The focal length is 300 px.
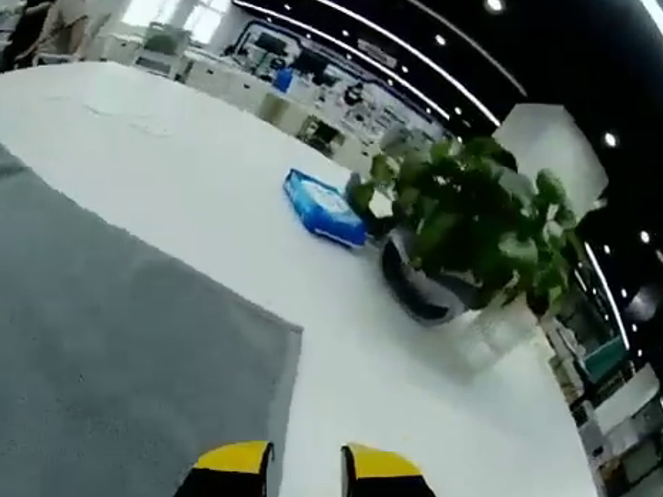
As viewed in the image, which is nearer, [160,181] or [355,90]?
[160,181]

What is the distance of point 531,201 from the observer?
0.35 m

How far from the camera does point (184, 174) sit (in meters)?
0.38

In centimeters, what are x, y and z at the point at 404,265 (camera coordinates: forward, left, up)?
(45.2, -11.1, -2.4)

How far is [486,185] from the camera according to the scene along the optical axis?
368mm

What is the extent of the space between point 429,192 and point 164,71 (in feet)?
9.06

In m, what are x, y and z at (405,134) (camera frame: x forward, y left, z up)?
(3.278, -0.871, 1.352)

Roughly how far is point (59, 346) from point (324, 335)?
0.23 metres

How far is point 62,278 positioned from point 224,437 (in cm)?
16.7

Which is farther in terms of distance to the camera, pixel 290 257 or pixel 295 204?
pixel 295 204

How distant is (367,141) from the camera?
279.3 centimetres

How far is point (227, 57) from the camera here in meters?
4.56

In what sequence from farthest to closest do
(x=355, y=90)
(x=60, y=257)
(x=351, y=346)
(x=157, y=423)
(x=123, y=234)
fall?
(x=355, y=90), (x=351, y=346), (x=123, y=234), (x=60, y=257), (x=157, y=423)

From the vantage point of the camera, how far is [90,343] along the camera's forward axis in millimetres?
138

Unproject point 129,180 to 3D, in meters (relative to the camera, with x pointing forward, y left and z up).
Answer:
(0.294, 0.234, 0.093)

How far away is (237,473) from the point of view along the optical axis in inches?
2.75

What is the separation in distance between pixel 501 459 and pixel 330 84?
6.13 m

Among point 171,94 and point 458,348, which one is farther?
point 171,94

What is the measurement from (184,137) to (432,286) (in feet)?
1.64

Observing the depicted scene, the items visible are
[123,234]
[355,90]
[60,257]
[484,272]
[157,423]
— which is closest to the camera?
[157,423]

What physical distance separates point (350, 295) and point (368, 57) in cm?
607.4

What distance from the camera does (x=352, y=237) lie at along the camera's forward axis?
19.07 inches

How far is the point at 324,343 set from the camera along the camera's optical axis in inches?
10.93
